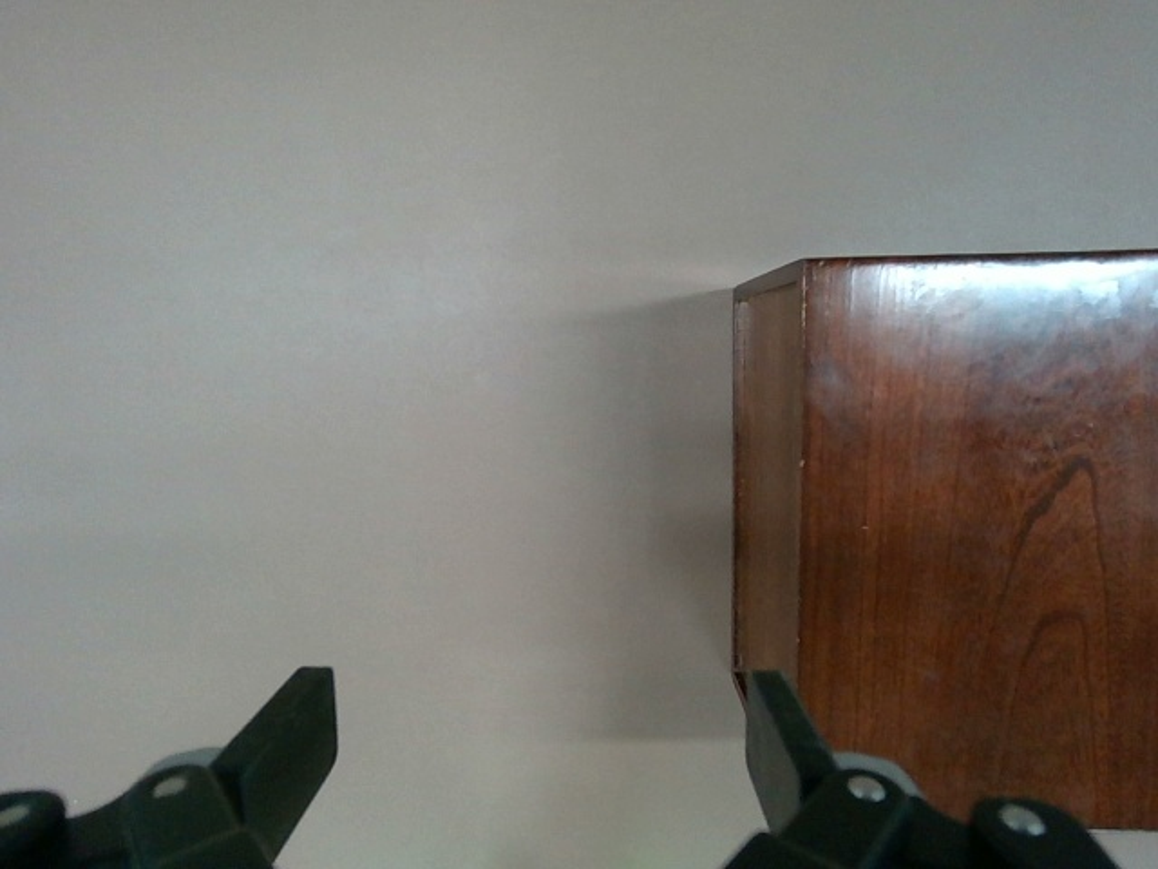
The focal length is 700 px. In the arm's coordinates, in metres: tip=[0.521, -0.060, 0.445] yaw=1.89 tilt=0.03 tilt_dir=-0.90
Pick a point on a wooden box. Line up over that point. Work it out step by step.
Wooden box: at (947, 415)
Where the gripper would land: (590, 462)
Offset right in the image ≈ 0.205 m
Offset up in the image ≈ 0.050 m
Image right, in the arm's axes = (cos(yaw), sin(yaw)) = (cos(1.89), sin(1.89)) = (-0.314, 0.949)
Image up, in the arm's axes = (-sin(yaw), cos(yaw)) = (-0.949, -0.314)
Move = offset right × image right + offset up × image up = 0.205 × (-0.314, 0.949) + 0.050 × (-0.949, -0.314) = (-0.112, 0.179) m
Target = tip + move = (0.521, -0.060) + (-0.112, 0.179) = (0.409, 0.119) m
Length of the move = √((-0.112)² + 0.179²) = 0.211 m
Already lined up (within 0.02 m)? 0.211 ≥ 0.02, so no
